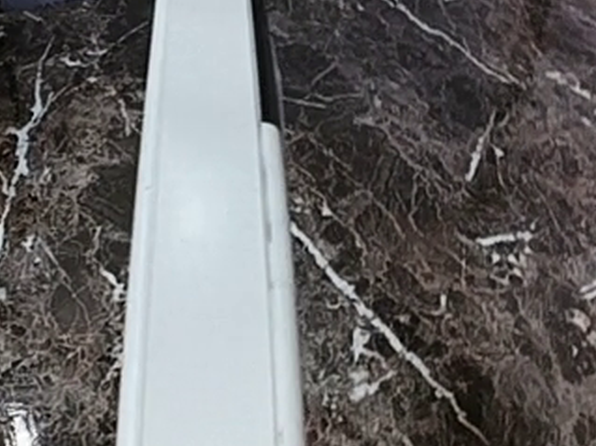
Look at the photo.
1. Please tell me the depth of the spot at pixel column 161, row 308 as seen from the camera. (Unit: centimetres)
Roughly 9 centimetres from the viewpoint.
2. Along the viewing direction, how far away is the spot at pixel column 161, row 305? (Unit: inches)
Estimated at 4 inches.
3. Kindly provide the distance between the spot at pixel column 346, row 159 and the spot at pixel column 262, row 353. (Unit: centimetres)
Roughly 35 centimetres.
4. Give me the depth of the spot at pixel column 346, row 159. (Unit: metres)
Roughly 0.43 metres from the viewpoint.
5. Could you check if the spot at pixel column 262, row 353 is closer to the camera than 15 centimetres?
yes
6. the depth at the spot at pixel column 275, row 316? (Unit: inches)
4 inches.
